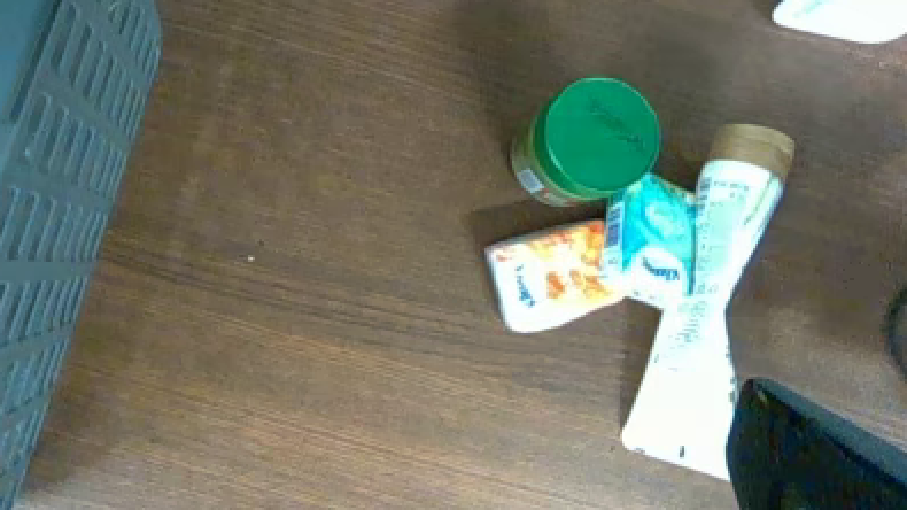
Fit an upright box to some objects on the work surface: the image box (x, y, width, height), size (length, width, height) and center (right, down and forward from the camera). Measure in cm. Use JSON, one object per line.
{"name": "green-lidded jar", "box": [510, 78, 151, 129], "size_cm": [7.1, 6.2, 8.2], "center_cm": [7.4, -6.4, 46.8]}

